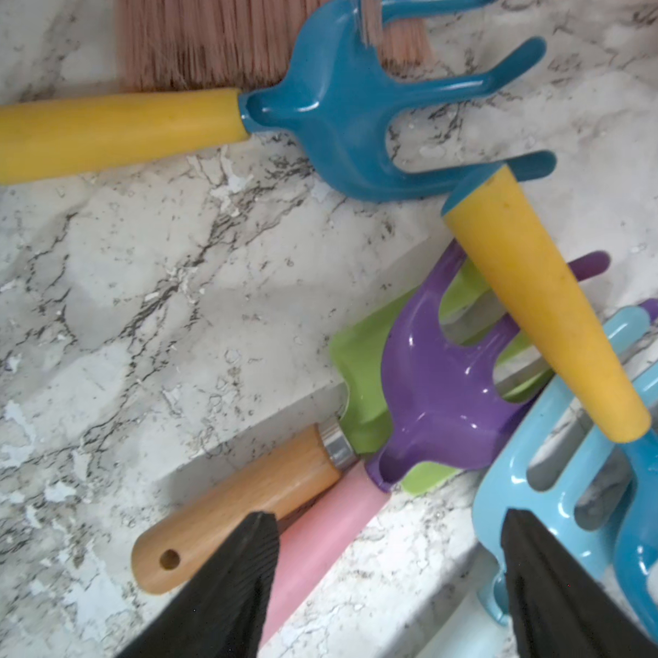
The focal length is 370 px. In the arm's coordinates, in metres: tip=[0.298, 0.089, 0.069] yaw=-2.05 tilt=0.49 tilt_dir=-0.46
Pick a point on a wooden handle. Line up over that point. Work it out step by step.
Wooden handle: pixel (294, 471)
Going straight down, the gripper lands at: (381, 479)
Error right in the image: about -0.033 m
Error up in the image: about 0.002 m
Image right, in the arm's axes = (cos(yaw), sin(yaw)) = (cos(-2.05), sin(-2.05)) = (-0.461, -0.887)
Image up, in the arm's axes = (-sin(yaw), cos(yaw)) = (0.887, -0.461)
Move = error right * image right + error up * image up = -0.033 * (-0.461, -0.887) + 0.002 * (0.887, -0.461) = (0.017, 0.028) m
Target = tip + move = (0.298, 0.089) + (0.017, 0.028) = (0.315, 0.117) m
Distance to move = sqrt(0.017^2 + 0.028^2) = 0.033 m
Lined up before moving (within 0.02 m)? 0.033 >= 0.02, so no
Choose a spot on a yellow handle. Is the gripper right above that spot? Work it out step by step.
Yellow handle: pixel (38, 140)
Going straight down, the gripper lands at: (381, 479)
Error right in the image: about -0.125 m
Error up in the image: about 0.113 m
Image right, in the arm's axes = (cos(yaw), sin(yaw)) = (cos(-2.05), sin(-2.05)) = (-0.461, -0.887)
Image up, in the arm's axes = (-sin(yaw), cos(yaw)) = (0.887, -0.461)
Move = error right * image right + error up * image up = -0.125 * (-0.461, -0.887) + 0.113 * (0.887, -0.461) = (0.158, 0.059) m
Target = tip + move = (0.298, 0.089) + (0.158, 0.059) = (0.456, 0.148) m
Distance to move = sqrt(0.158^2 + 0.059^2) = 0.169 m
Lined up (within 0.02 m)? 0.169 >= 0.02, so no
